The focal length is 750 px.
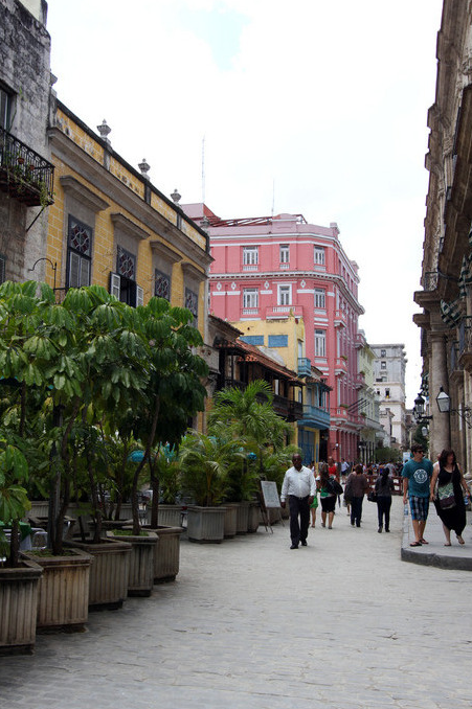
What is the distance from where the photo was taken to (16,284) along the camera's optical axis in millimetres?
6368

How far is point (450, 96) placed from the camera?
75.1ft

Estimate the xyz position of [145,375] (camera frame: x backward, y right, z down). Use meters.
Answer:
(-7.18, -0.87, 0.21)

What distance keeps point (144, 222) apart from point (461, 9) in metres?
10.2

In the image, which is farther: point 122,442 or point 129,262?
point 129,262

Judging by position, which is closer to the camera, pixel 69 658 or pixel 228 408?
pixel 69 658

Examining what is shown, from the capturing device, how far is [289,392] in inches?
1905

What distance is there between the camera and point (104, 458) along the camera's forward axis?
7.28 meters

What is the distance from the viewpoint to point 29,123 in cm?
1627

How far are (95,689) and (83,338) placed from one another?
10.0 ft

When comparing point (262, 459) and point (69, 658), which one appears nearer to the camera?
point (69, 658)

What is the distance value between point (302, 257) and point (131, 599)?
48.9m

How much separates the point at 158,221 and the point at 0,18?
27.7ft

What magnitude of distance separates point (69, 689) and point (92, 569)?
2517 millimetres

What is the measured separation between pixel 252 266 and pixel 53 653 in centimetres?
5085

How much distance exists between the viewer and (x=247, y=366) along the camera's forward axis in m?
38.3

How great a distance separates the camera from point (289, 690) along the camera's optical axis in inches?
192

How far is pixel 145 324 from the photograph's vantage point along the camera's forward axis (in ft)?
26.5

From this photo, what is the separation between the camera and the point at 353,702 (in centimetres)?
466

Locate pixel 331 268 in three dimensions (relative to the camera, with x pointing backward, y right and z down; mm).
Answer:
(-56526, 7189, -6522)

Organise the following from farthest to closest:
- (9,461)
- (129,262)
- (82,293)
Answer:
(129,262)
(82,293)
(9,461)

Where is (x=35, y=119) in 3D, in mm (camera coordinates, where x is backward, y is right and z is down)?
(-16473, -4457, -5212)

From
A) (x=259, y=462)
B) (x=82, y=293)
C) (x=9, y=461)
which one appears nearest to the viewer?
(x=9, y=461)
